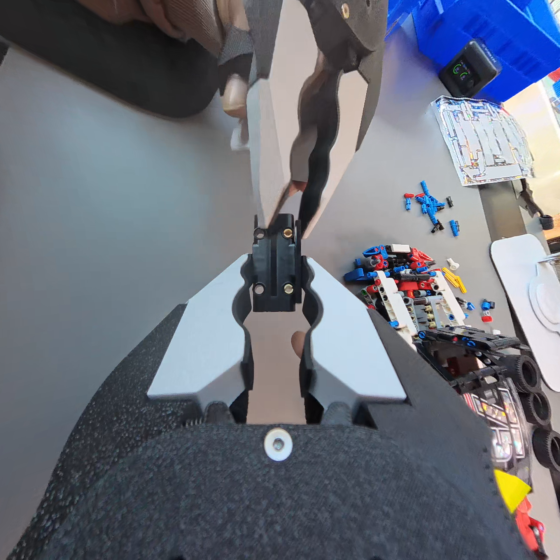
Input: depth of the white tray located at column 521, row 288
A rough figure will do.
Output: approximately 36 cm
Input: Depth of the sticker sheet located at column 481, row 142 minus depth of the small black Lego panel located at column 274, row 272? A rough figure will do.
Output: approximately 27 cm
Input: Range to pixel column 85, row 37? A rough figure will do.
Output: approximately 19 cm
Input: Looking at this photo, what's the depth of pixel column 223, row 363? A rough figure will do.
Output: approximately 7 cm
